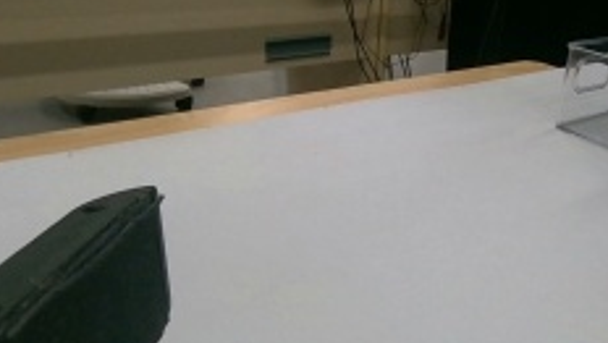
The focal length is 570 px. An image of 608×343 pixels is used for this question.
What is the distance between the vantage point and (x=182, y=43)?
1.512 meters

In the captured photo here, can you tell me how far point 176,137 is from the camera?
0.447 metres

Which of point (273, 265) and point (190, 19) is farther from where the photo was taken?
point (190, 19)

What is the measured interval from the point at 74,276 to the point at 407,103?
18.84 inches

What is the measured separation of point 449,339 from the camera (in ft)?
0.804

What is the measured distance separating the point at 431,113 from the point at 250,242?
0.252m

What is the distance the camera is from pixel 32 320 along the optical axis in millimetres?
64

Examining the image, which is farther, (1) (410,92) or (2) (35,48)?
(2) (35,48)

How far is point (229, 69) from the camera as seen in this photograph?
1.600m

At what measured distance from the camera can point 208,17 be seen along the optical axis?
1511 millimetres

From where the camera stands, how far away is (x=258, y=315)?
0.861 feet

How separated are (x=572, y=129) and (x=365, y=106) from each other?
0.183 metres

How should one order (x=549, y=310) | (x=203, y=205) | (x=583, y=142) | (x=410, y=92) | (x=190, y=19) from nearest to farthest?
(x=549, y=310) → (x=203, y=205) → (x=583, y=142) → (x=410, y=92) → (x=190, y=19)

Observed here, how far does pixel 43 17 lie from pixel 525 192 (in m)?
1.267

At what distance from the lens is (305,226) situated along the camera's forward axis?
33.3cm

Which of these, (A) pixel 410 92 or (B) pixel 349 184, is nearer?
(B) pixel 349 184

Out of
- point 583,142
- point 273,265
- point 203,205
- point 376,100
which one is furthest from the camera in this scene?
point 376,100

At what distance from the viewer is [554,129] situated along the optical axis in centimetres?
47.4

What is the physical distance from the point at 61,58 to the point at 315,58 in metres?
0.678

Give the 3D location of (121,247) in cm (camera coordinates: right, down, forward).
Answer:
(-2.5, 1.1, 8.2)

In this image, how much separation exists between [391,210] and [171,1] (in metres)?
1.247

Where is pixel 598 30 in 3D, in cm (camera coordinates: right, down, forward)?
(67.6, -32.5, 123.1)

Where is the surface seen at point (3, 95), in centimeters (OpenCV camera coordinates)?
(-67.6, -17.3, 138.0)
